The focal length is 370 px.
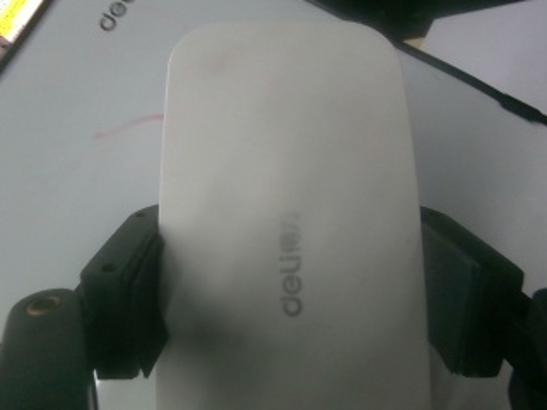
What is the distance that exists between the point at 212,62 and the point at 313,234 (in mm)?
51

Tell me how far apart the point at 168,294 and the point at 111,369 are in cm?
1.9

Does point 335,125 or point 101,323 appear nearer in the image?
point 101,323

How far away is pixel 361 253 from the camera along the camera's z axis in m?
0.087

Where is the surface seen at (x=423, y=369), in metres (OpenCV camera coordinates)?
(0.033, 0.037, 0.084)

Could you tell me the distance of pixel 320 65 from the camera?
0.095 m

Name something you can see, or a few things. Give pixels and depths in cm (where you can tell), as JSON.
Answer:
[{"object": "eraser", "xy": [288, 214], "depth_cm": 8.7}, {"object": "board", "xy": [40, 188]}]

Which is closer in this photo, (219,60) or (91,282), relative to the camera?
(91,282)

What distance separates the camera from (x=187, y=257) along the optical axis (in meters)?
0.085

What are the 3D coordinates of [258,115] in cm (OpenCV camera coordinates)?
(-0.4, -2.2, 9.1)

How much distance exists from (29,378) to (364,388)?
2.57 inches

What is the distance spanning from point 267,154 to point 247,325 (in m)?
0.040

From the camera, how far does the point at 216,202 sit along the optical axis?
0.087m

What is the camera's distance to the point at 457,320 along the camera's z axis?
0.253 ft

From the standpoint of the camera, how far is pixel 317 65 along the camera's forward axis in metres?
0.095

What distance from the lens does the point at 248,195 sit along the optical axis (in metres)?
0.087

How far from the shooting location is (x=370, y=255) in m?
0.087
